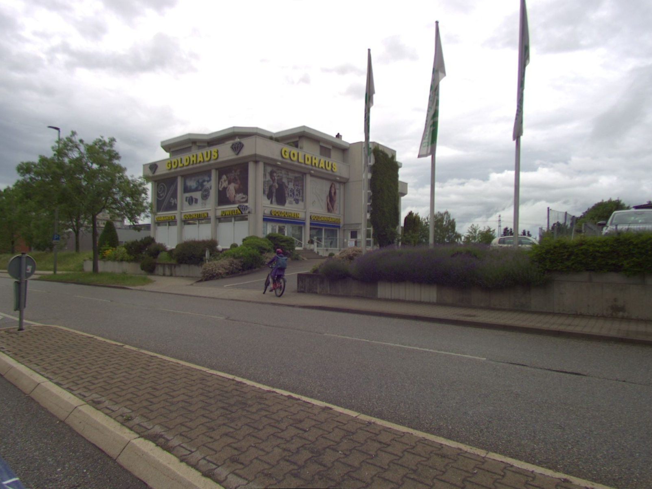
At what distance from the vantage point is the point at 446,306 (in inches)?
460

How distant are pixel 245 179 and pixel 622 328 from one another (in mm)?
28740

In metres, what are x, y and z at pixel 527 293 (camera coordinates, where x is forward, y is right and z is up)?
(10.78, 5.14, -1.23)

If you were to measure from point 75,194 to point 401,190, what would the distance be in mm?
38184

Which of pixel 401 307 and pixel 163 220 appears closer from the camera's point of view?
pixel 401 307

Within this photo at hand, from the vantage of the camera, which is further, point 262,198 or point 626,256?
point 262,198

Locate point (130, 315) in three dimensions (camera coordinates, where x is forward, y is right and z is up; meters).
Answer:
(9.97, -4.93, -1.74)

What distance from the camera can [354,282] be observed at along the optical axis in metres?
13.8

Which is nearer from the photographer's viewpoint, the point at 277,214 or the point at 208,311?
the point at 208,311

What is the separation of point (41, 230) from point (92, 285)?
2957cm

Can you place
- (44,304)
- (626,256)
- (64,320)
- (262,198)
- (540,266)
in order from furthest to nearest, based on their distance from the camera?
1. (262,198)
2. (44,304)
3. (540,266)
4. (626,256)
5. (64,320)

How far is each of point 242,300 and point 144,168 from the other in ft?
111

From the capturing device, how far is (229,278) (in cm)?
2238

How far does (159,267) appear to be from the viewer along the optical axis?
30.7 m

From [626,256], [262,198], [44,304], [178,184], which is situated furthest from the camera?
[178,184]

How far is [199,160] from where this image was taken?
35780mm

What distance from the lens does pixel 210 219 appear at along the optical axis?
35934 millimetres

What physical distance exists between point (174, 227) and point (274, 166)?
1555cm

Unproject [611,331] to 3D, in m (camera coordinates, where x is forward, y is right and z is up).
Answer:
(8.19, 5.46, -1.61)

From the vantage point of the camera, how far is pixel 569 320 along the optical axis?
9.50 meters

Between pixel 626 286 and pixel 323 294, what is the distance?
27.8ft

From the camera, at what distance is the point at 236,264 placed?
22.7m

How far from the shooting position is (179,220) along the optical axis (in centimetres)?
3864
